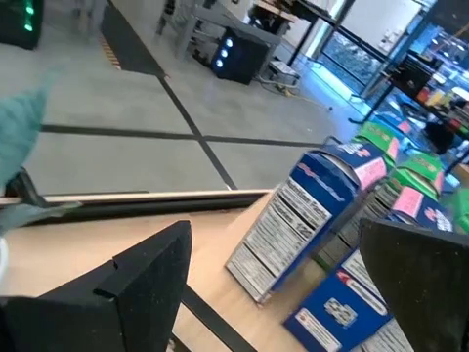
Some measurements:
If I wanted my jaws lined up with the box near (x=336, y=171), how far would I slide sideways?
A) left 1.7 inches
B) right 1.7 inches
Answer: B
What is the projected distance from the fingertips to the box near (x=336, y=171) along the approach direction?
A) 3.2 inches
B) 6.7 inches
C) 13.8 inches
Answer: A
